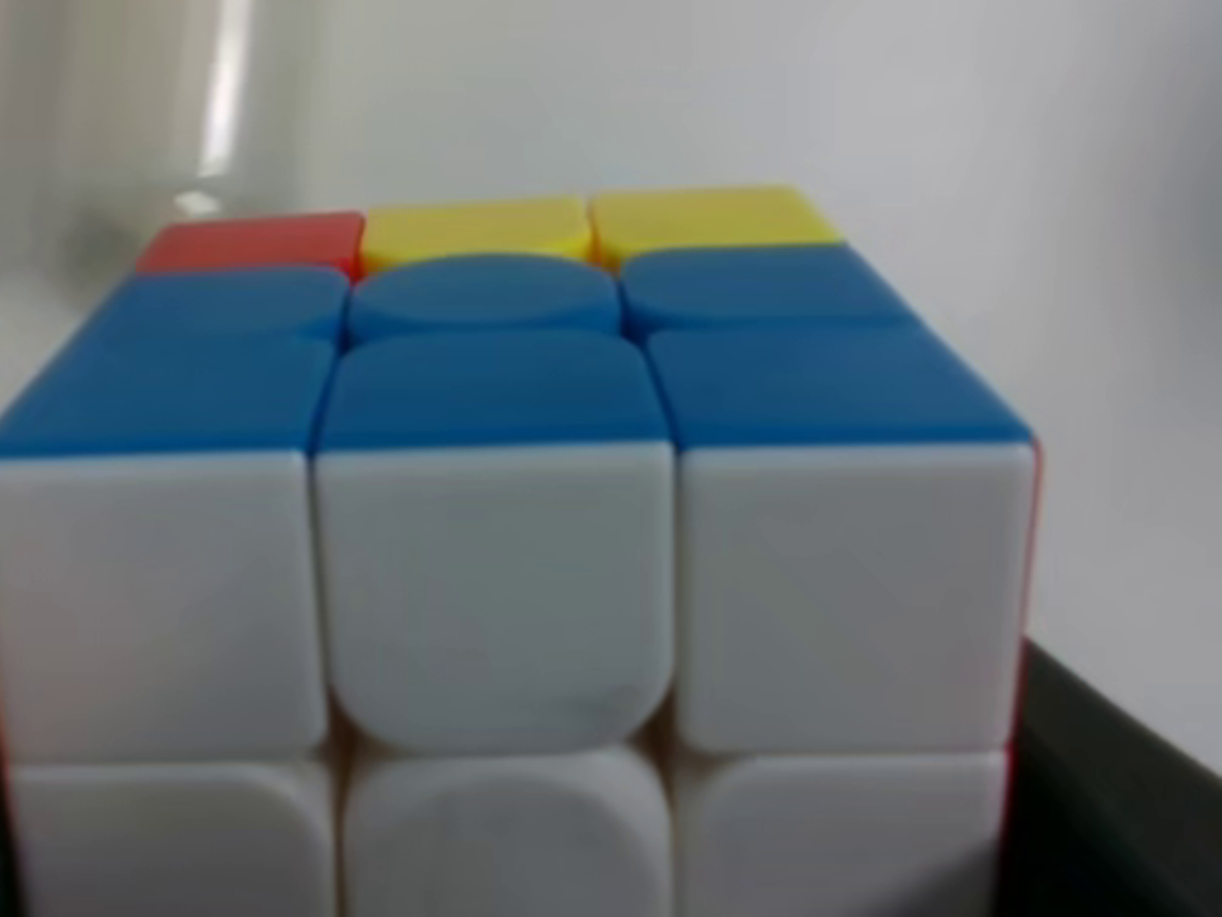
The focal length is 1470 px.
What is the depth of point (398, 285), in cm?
10.2
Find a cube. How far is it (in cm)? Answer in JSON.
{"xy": [512, 833], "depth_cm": 8.6}
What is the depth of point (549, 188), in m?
0.32
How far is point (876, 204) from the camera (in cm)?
33.2
